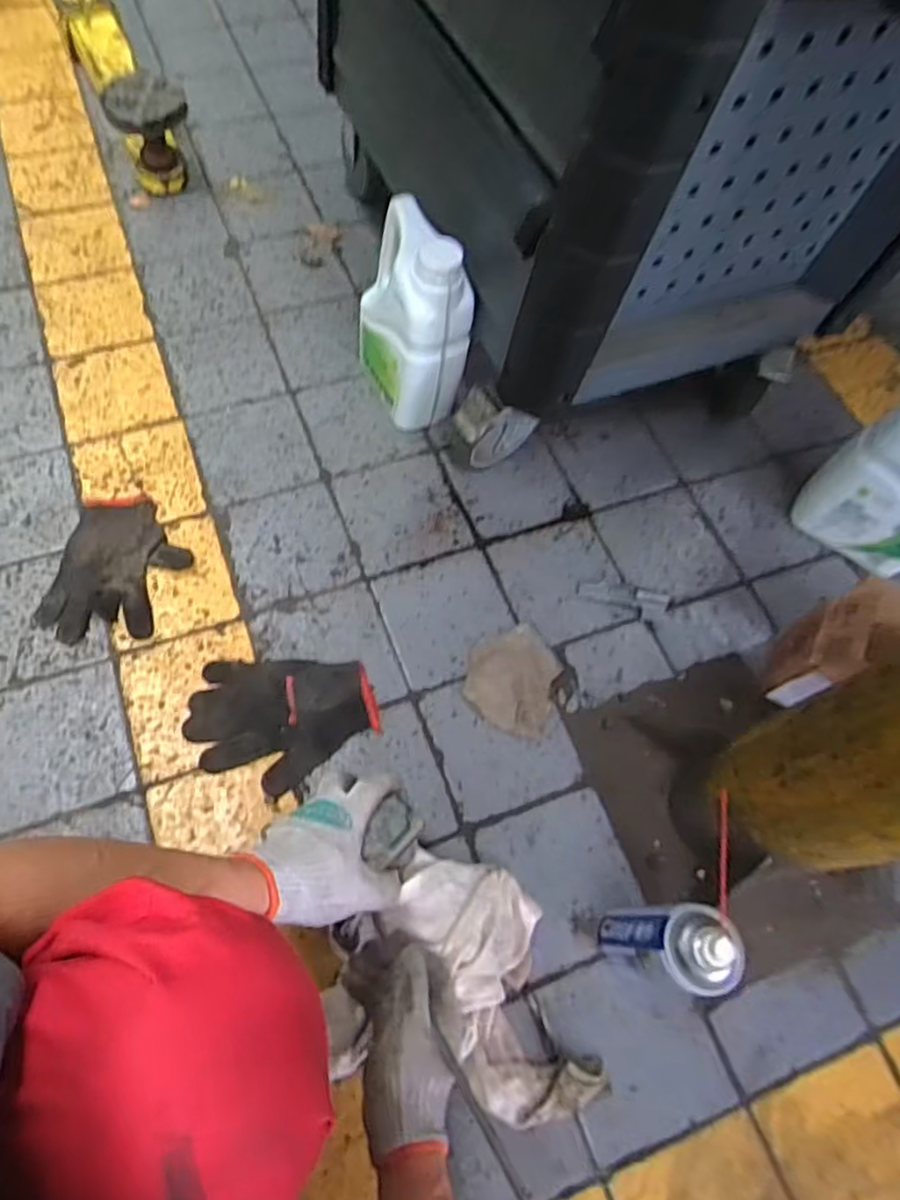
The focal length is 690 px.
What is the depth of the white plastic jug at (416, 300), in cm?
83.6
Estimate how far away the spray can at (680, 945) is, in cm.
58.8
